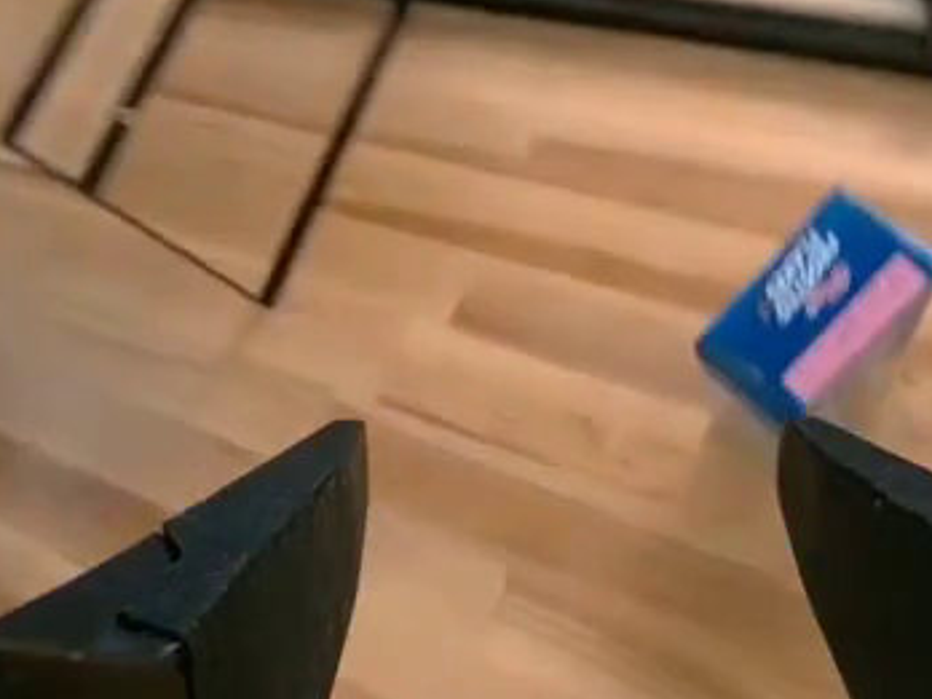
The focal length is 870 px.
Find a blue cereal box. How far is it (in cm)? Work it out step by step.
Pixel: (820, 320)
Endpoints: (748, 399), (901, 231)
Span in the image = sqrt((901 - 748)^2 + (399 - 231)^2) = 227 px
Physical span: about 7.1 cm
Distance = focal length * physical span / span in the image = 870 * 7.1 / 227 = 27.2 cm
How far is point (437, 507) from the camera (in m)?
0.41
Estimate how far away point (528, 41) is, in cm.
48.9
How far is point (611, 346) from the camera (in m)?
0.41
